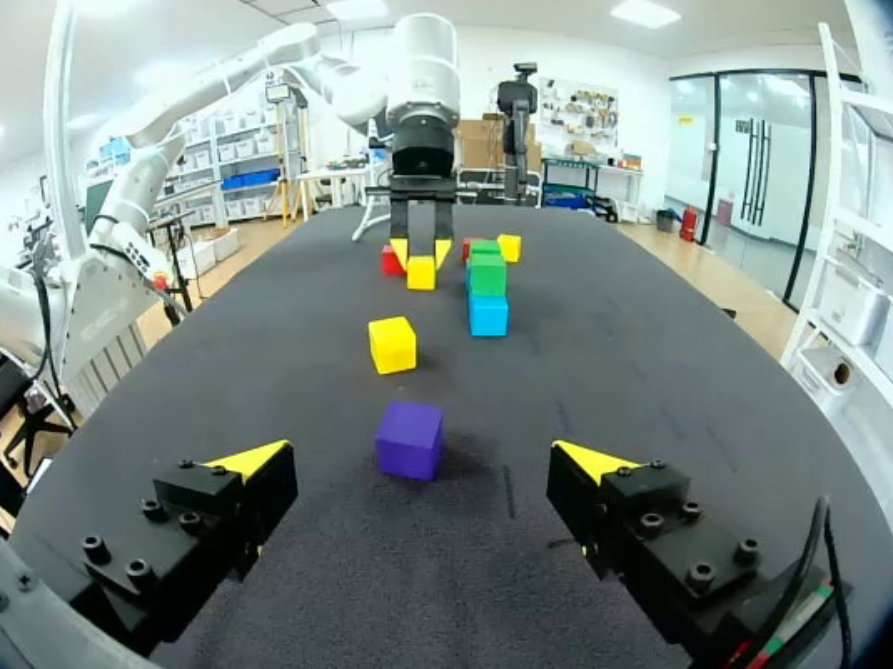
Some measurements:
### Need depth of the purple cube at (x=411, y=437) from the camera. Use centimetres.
16.9 cm

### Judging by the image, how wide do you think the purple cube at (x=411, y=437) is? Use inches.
1.3 in

